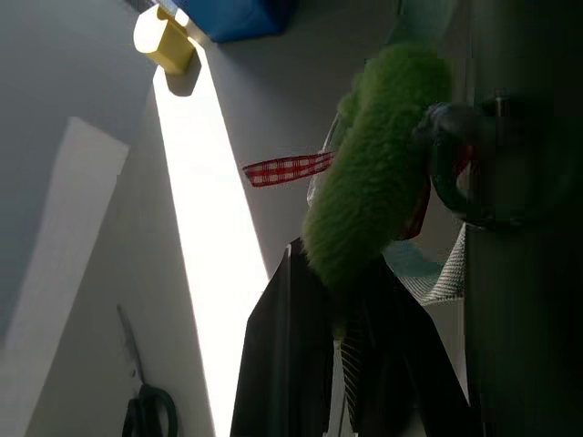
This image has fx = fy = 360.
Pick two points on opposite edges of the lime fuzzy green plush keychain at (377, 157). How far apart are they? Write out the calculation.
Actual size ≈ 5.6 cm
Opposite edges: (333, 303), (412, 44)
Size in pixels = √((412 − 333)² + (303 − 44)²) = 271 px
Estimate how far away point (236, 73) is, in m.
0.42
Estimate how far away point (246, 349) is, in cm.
6.4
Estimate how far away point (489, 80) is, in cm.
6.4
